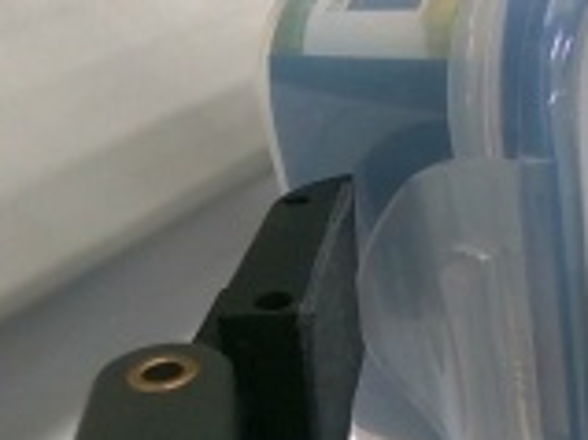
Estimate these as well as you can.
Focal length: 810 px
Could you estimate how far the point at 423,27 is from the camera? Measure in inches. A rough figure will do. 4 in
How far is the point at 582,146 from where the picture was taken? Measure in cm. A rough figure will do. 10 cm
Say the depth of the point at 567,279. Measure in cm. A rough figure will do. 10 cm
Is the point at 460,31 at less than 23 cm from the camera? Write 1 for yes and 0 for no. 1
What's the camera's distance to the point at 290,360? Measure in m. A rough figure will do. 0.08 m
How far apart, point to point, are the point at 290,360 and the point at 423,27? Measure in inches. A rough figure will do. 2 in
